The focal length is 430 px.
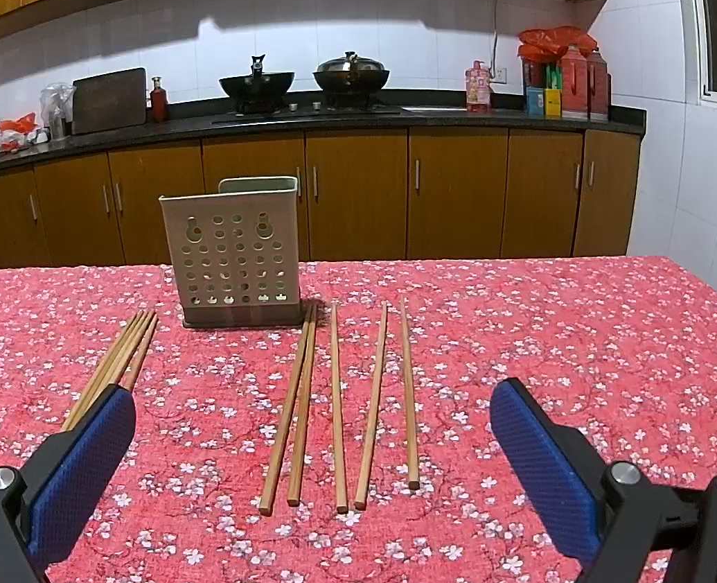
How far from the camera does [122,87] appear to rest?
66.59 inches

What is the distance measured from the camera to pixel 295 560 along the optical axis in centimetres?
20.7

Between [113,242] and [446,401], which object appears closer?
[446,401]

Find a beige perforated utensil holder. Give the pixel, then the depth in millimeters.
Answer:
(239, 263), 409 millimeters

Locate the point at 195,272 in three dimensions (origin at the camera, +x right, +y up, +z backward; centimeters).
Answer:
(-16.3, 1.8, -40.8)

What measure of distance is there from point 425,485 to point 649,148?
6.601ft

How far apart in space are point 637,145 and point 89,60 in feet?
9.039

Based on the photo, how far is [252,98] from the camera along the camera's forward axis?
154.6 centimetres

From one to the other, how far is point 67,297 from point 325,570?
19.25 inches

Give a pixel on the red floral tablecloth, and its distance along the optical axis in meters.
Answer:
(592,340), 0.407 meters

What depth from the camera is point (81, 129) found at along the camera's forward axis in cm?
171.3

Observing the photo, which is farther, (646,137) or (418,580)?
(646,137)

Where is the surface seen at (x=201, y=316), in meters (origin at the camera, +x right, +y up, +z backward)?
(-0.165, -0.028, -0.431)

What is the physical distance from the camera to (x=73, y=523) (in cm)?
6.6

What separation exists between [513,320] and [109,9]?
2296mm

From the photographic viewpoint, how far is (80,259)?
151.7 centimetres

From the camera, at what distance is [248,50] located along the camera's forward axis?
1759 mm

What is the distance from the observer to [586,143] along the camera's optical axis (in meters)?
1.583
